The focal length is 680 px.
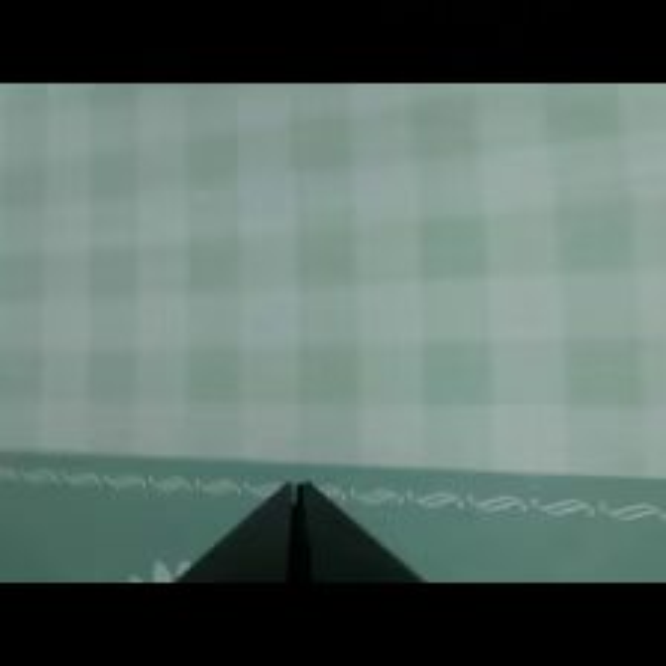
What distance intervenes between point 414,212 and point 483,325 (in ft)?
0.281

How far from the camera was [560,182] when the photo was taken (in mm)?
407

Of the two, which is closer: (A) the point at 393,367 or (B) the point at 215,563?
(B) the point at 215,563

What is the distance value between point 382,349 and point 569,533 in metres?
0.156

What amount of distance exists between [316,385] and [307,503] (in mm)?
280

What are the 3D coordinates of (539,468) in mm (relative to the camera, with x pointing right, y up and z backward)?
(148, -58, -403)

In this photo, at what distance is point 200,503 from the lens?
47.6 cm

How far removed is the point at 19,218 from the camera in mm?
557

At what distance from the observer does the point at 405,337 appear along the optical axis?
17.17 inches

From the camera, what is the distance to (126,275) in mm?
515

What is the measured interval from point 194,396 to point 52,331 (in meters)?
0.138

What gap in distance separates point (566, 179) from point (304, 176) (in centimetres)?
16.8

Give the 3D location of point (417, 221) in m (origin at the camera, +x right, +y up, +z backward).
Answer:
(0.083, 0.096, -0.438)

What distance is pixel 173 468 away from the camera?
488mm

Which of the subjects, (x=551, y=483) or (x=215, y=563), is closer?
(x=215, y=563)

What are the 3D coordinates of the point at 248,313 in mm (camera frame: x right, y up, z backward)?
(-29, 39, -476)

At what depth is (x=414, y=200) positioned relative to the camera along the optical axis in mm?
440

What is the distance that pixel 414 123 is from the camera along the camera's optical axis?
44.6 cm

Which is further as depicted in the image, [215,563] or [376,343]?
[376,343]

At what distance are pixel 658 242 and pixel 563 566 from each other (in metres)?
0.193

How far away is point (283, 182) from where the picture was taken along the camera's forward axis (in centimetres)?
47.5
